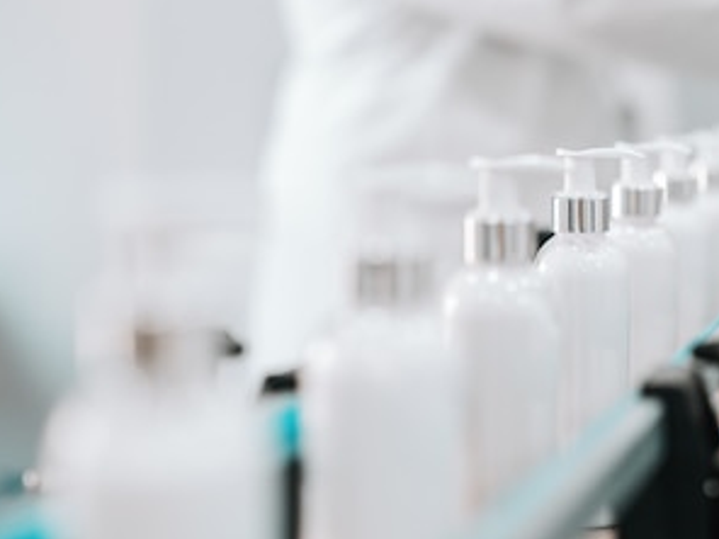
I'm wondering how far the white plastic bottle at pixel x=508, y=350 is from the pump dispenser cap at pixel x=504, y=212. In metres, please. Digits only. 0.056
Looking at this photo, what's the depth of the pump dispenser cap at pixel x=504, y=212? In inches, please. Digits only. 33.8
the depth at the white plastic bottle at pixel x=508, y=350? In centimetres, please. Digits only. 83.3
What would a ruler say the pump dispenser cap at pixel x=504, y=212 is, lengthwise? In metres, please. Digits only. 0.043
